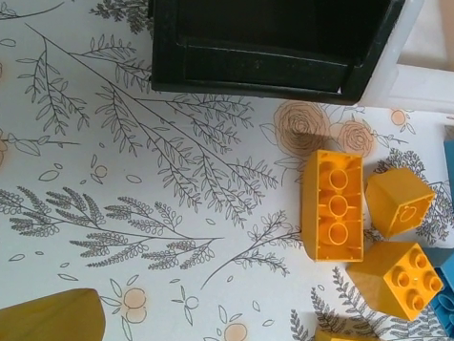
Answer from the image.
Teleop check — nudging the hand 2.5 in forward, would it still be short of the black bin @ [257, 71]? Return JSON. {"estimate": true}
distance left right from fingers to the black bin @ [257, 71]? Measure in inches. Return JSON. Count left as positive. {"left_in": 0.5}
